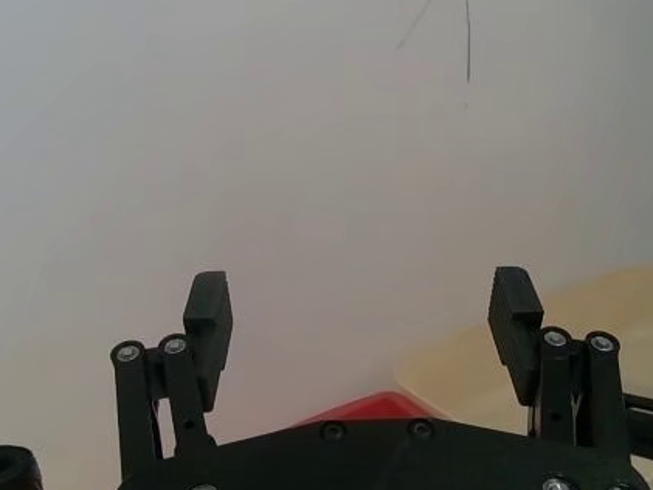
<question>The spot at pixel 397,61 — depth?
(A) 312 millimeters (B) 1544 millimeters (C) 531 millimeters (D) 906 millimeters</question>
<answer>C</answer>
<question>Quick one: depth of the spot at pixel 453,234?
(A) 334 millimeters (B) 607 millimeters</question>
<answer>B</answer>
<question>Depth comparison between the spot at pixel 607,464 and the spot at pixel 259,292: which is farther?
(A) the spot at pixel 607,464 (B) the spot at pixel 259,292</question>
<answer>B</answer>
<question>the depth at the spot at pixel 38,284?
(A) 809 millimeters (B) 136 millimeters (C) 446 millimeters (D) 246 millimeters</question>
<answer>C</answer>
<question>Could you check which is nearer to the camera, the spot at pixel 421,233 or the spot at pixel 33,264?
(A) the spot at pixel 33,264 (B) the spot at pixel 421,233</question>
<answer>A</answer>
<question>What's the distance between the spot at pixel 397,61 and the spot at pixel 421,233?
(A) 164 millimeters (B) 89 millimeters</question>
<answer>A</answer>
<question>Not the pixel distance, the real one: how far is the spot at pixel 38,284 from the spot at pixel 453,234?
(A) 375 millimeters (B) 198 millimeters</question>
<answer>A</answer>
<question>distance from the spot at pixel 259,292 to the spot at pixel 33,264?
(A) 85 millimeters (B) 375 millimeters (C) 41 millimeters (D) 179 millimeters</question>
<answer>D</answer>
